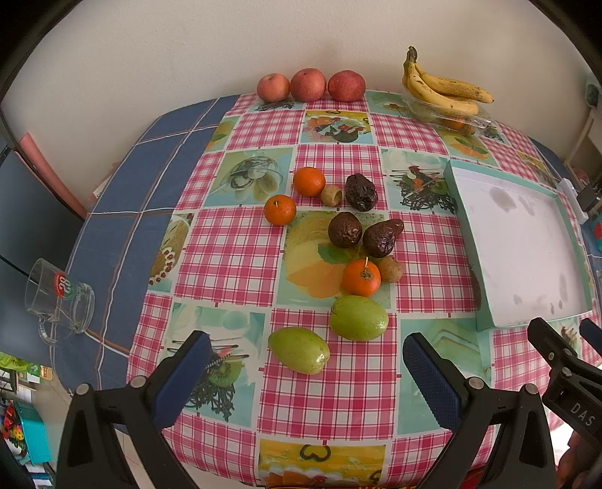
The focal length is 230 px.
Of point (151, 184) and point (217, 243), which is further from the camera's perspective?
point (151, 184)

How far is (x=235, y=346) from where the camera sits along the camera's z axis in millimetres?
210

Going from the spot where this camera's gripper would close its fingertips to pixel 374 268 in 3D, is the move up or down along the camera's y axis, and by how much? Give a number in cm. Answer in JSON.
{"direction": "up", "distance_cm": 3.2}

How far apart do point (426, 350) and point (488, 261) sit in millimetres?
224

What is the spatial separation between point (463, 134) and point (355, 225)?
0.36m

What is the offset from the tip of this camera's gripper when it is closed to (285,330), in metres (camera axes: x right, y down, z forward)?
(-0.016, 0.020, 0.057)

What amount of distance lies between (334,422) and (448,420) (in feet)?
0.47

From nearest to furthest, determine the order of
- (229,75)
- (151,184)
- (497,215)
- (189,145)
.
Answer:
(497,215), (151,184), (189,145), (229,75)

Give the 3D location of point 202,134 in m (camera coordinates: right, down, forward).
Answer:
(-0.209, -0.266, 0.383)

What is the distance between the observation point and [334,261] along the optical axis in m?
0.24

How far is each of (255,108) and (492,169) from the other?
0.46 meters

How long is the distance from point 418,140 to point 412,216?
0.545 ft

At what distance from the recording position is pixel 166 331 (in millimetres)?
221

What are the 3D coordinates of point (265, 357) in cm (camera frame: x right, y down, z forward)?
(-3.7, 8.8, 20.4)

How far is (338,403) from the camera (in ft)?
0.58

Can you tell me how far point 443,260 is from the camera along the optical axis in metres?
0.23

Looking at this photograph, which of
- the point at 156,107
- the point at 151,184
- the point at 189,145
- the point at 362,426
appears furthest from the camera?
the point at 156,107

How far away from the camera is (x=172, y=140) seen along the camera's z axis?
0.39 metres

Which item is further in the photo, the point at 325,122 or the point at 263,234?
the point at 325,122

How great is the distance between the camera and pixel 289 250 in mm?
251

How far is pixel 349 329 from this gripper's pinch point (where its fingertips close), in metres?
0.07

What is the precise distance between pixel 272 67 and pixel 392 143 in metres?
0.35

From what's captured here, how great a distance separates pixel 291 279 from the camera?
9.32 inches

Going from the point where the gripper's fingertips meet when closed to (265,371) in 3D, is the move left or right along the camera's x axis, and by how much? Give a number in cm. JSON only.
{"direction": "left", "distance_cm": 3.6}

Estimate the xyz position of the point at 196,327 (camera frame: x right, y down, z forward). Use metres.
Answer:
(-0.115, 0.067, 0.222)

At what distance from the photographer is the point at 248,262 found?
0.25 metres

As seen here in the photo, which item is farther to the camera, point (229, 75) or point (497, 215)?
point (229, 75)
